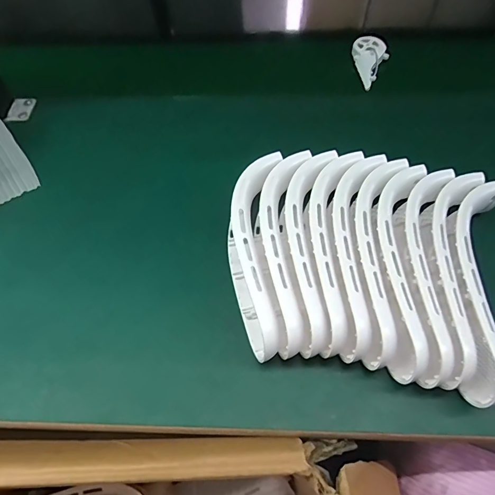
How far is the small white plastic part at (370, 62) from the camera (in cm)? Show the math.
Endpoints: (368, 35), (368, 91)
Real size: about 7.6 cm
Size in pixels = 91 - 35 = 56 px
Focal length: about 390 px
Depth = focal length * real size / size in pixels = 390 * 7.6 / 56 = 52.9 cm
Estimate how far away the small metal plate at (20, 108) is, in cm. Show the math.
Endpoints: (4, 120), (36, 99)
Real size: about 5.0 cm
Size in pixels = sqrt((36 - 4)^2 + (120 - 99)^2) = 38 px
Depth = focal length * real size / size in pixels = 390 * 5.0 / 38 = 51.3 cm
